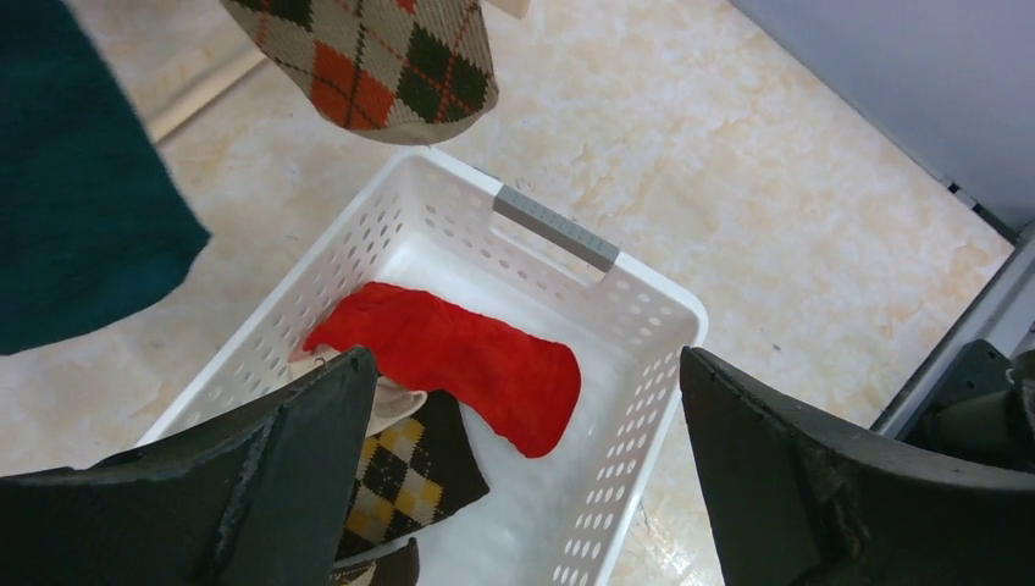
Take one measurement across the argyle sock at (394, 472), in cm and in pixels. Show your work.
Actual size ≈ 5.9 cm
Edge pixels: (378, 433), (417, 529)
Apparent size = √((417 − 378)² + (529 − 433)²) = 104 px
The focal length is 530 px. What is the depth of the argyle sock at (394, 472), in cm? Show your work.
Depth = focal length × actual size / apparent size = 530 × 5.9 / 104 = 30.1 cm
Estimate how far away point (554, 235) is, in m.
0.312
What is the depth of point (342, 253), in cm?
30.0
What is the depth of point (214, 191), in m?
0.372
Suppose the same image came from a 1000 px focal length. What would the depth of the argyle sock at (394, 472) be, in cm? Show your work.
Depth = focal length × actual size / apparent size = 1000 × 5.9 / 104 = 56.7 cm
